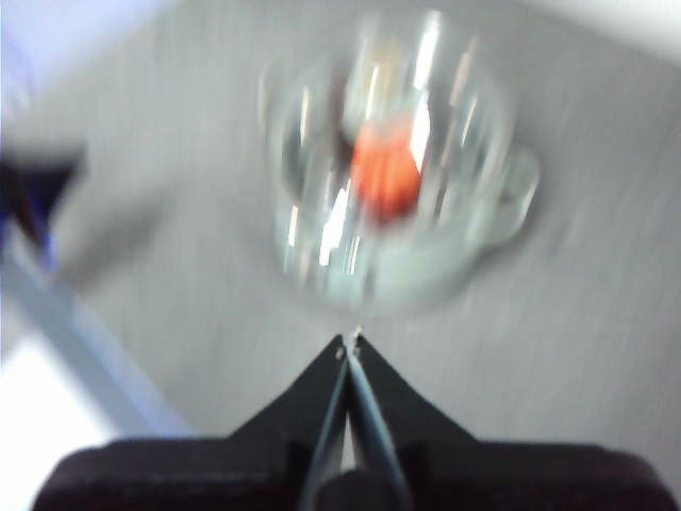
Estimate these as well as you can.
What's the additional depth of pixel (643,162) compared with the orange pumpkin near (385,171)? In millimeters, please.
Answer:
110 mm
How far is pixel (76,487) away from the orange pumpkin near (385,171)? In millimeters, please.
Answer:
462 mm
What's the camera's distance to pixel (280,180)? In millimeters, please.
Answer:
465 mm
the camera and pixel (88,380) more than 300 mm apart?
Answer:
Yes
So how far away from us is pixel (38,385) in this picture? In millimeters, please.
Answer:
546 mm
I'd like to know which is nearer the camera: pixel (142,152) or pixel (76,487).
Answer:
Pixel (76,487)
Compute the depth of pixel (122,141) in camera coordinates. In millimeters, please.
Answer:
702 mm
